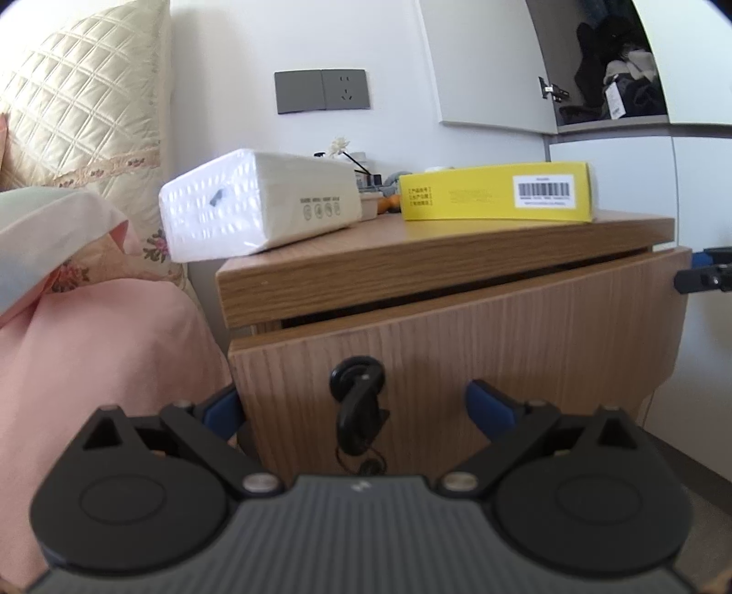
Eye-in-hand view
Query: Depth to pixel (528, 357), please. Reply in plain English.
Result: Depth: 0.15 meters.
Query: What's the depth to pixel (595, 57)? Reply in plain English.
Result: I'd estimate 0.58 meters.
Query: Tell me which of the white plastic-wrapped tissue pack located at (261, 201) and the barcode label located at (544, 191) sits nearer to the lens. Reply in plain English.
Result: The white plastic-wrapped tissue pack is nearer.
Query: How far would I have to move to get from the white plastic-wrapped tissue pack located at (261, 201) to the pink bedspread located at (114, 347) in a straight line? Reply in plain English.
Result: It comes to 0.14 meters.
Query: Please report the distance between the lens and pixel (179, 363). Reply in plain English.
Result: Close to 0.25 meters.
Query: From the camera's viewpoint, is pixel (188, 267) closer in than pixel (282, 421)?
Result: nope
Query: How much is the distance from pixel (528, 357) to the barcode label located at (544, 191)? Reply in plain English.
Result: Somewhere around 0.12 meters.
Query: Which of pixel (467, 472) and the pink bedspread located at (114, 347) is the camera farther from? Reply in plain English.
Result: The more distant is the pink bedspread located at (114, 347).
